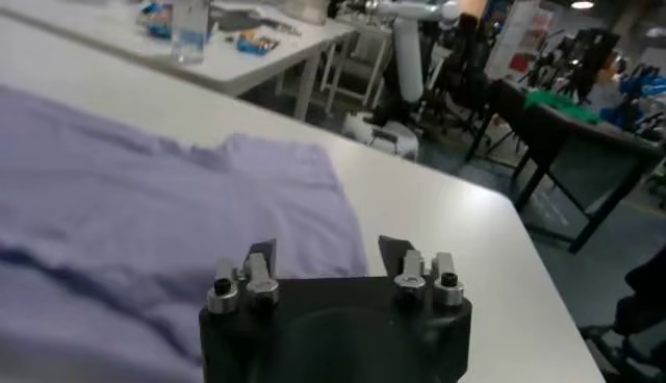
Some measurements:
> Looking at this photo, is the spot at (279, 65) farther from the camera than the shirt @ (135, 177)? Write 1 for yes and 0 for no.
1
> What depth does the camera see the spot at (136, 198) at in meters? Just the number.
0.363
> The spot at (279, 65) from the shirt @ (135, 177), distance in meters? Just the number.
0.797
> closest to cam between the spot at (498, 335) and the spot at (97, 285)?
spot at (97, 285)
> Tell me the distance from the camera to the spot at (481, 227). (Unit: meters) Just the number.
0.537
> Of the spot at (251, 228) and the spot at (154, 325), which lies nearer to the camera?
spot at (154, 325)
